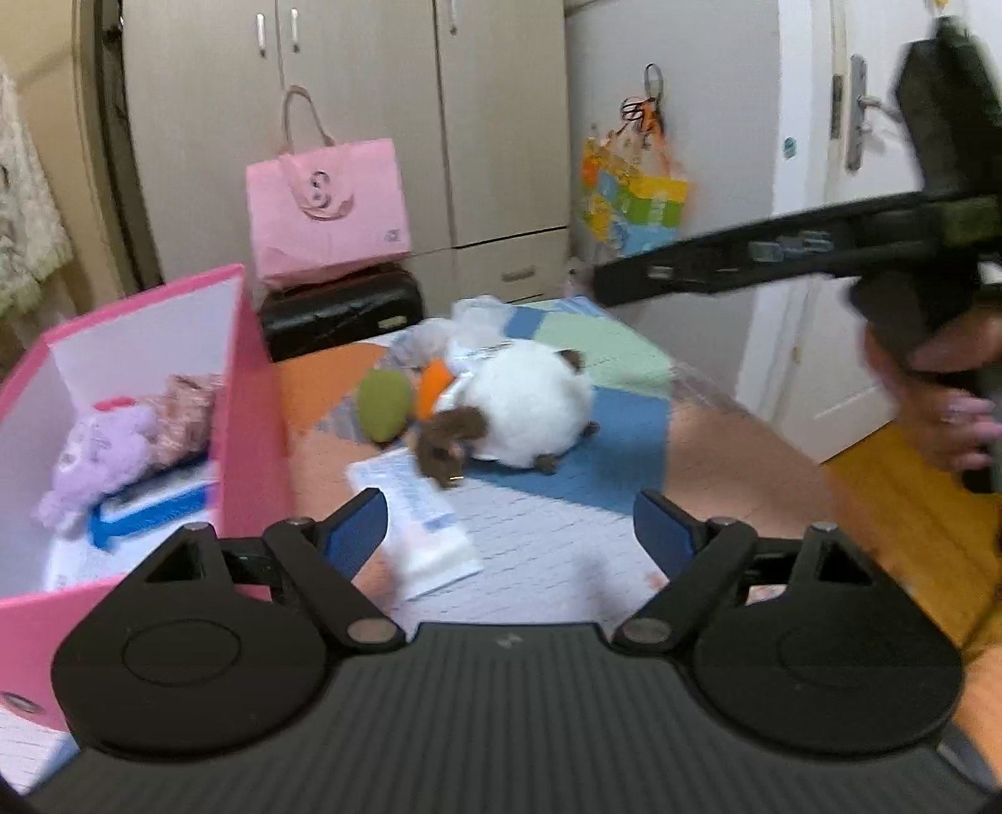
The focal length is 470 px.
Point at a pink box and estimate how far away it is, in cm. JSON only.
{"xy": [193, 326], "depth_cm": 30.5}
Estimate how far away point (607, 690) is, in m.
0.047
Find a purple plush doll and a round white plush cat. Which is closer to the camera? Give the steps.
Purple plush doll: at (106, 453), depth ≈ 20.0 cm
Round white plush cat: at (530, 394), depth ≈ 25.2 cm
Depths: 20.0 < 25.2
Closer to the camera: purple plush doll
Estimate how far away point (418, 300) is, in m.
0.905
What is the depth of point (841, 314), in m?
0.774
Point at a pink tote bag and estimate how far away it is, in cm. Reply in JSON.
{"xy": [329, 213], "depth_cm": 82.0}
